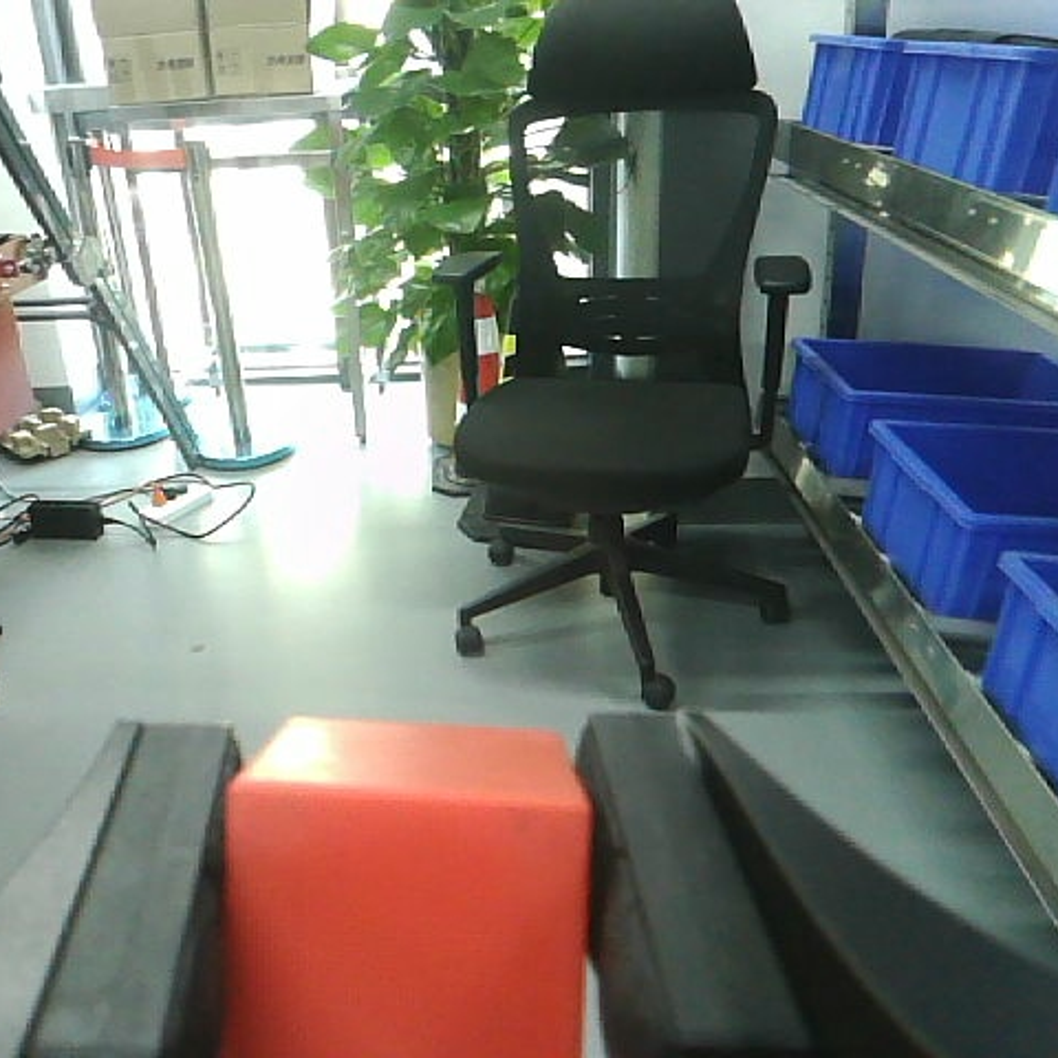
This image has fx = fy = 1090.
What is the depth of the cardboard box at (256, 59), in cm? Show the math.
True span: about 24.3 cm
Opposite edges: (210, 60), (309, 58)
Span in pixels = sqrt((309 - 210)^2 + (60 - 58)^2) = 99 px
Distance = focal length * true span / span in pixels = 1090 * 24.3 / 99 = 267.5 cm
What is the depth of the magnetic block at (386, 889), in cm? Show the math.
True span: about 2.9 cm
Opposite edges: (228, 887), (587, 892)
Span in pixels = sqrt((587 - 228)^2 + (892 - 887)^2) = 359 px
Distance = focal length * true span / span in pixels = 1090 * 2.9 / 359 = 8.8 cm
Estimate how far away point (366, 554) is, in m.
2.459
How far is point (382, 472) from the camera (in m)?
2.897
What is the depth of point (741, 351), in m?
2.020
